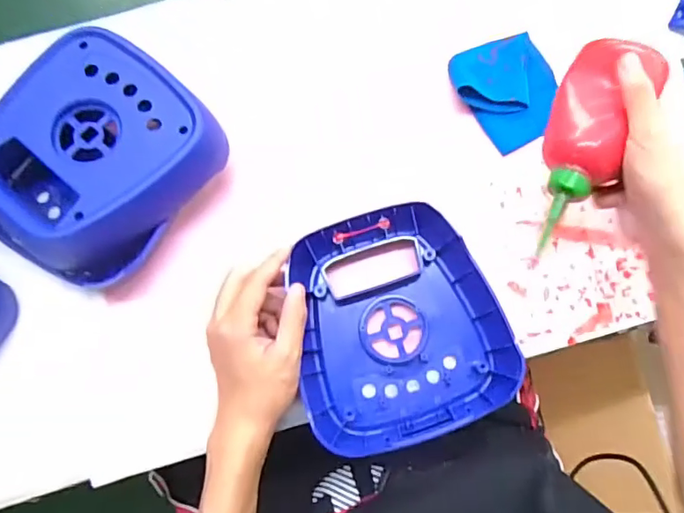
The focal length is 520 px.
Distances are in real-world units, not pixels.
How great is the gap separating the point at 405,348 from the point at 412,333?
1.4 cm

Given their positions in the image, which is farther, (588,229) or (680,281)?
(588,229)

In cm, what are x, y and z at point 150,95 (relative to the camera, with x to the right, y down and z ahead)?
(-15.3, -12.9, 42.1)

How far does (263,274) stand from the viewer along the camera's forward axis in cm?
38.8

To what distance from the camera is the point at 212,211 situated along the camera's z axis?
47.3 cm

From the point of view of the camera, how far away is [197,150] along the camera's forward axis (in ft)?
1.370

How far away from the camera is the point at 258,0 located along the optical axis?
0.516m

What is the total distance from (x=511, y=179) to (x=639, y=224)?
13.4cm

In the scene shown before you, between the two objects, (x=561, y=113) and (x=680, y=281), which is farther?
(x=561, y=113)

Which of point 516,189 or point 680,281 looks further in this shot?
point 516,189

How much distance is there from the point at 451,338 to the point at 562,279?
114mm

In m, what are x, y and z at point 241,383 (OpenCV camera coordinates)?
(-0.071, 0.091, 0.372)

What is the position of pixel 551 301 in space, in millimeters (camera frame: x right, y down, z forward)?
(182, 39, 442)

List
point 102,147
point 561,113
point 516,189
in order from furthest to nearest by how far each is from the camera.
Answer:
point 516,189 → point 102,147 → point 561,113

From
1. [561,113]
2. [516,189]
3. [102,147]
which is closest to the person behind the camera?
[561,113]

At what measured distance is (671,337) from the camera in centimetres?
34.9

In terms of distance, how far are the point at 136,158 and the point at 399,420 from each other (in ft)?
0.962

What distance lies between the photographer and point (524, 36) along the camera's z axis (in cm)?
48.5

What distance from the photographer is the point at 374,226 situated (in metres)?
0.432

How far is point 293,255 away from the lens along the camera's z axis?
0.411 m

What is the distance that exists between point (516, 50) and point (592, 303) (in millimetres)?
244

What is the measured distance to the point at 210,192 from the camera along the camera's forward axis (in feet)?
1.510

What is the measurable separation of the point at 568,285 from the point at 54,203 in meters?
0.462
